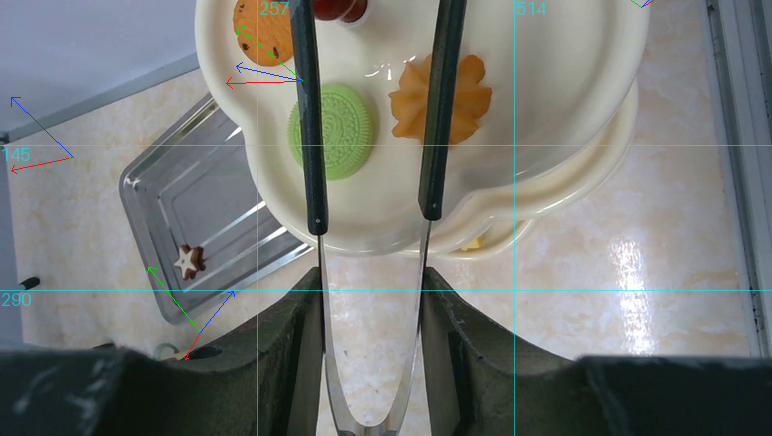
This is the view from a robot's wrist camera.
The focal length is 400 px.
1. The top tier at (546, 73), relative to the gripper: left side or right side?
Right.
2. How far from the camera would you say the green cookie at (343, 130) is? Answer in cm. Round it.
18 cm.
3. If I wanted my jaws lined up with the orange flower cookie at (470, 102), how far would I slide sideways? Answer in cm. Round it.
Right: 4 cm.
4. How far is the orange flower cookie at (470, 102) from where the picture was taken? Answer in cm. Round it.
16 cm.
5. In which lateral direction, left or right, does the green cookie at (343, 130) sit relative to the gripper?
Left.
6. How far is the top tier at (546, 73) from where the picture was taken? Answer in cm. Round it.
15 cm.
